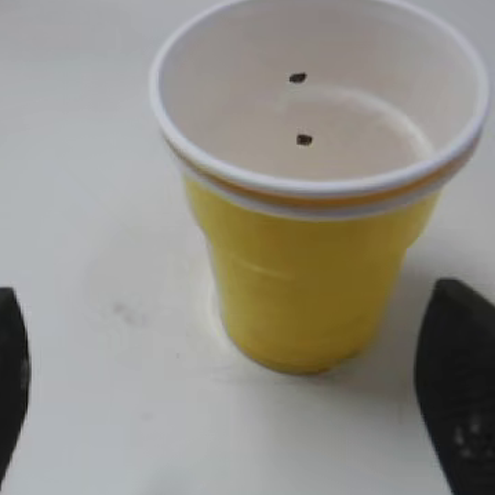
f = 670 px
Is the gripper to the left of the paper cup near (320,112) in the image? (Y/N)
Y.
fingertips to the paper cup near (320,112), forward component along the approach axis only?
76 mm.
From the hand camera, give the paper cup near (320,112)'s vertical offset from the gripper centerline.
Up 19 mm.
